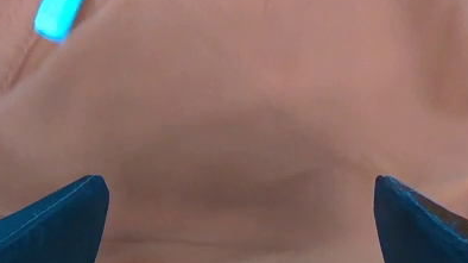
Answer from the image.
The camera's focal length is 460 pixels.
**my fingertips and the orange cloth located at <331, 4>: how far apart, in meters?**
0.076 m

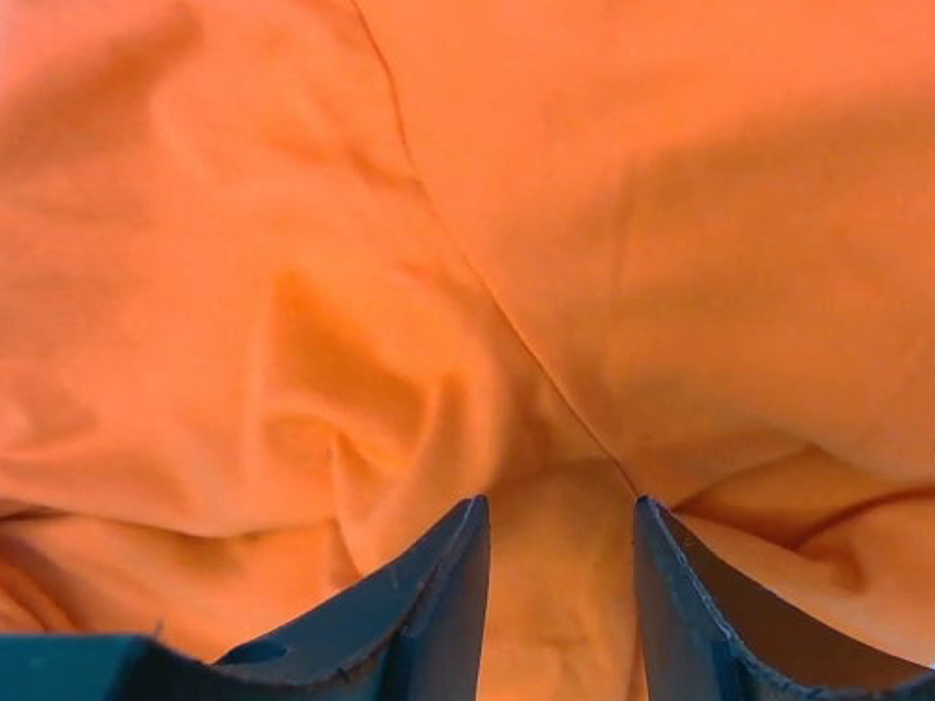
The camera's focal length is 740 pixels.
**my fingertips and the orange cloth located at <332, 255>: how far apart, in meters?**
0.084 m

